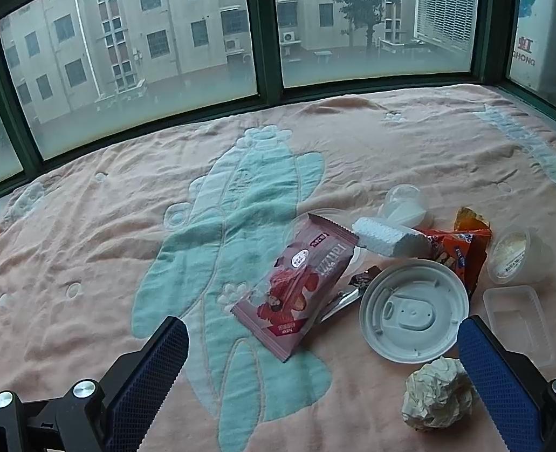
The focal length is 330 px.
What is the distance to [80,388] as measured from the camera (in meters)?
0.069

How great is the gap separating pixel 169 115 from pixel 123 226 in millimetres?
359

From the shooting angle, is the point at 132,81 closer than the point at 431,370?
No

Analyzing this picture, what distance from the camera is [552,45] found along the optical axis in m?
0.676

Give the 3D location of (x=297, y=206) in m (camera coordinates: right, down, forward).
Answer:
(0.025, -0.024, 0.423)

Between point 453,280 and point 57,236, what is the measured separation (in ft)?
1.813

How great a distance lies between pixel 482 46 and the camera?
69.7 cm

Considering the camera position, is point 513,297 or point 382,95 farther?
point 382,95

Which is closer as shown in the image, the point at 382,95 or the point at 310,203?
the point at 310,203

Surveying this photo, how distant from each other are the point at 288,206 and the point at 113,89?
52.0 cm

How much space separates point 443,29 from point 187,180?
29.41 inches

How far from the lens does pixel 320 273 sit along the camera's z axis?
293 mm

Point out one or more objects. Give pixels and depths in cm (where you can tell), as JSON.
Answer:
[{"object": "clear tray", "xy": [517, 323]}, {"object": "orange wrapper", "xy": [461, 245], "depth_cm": 27.6}, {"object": "small cup", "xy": [517, 256], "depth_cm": 27.1}, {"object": "white round lid", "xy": [413, 310], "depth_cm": 27.1}, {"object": "crumpled paper ball", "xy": [437, 394], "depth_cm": 18.1}, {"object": "pink snack wrapper", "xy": [299, 283], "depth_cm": 29.4}]

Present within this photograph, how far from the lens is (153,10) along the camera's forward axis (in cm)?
54.9

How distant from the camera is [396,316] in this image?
28.0 centimetres

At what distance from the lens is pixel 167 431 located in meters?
0.234

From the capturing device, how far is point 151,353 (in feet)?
0.301

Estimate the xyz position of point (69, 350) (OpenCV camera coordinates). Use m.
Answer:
(-0.239, 0.137, 0.302)
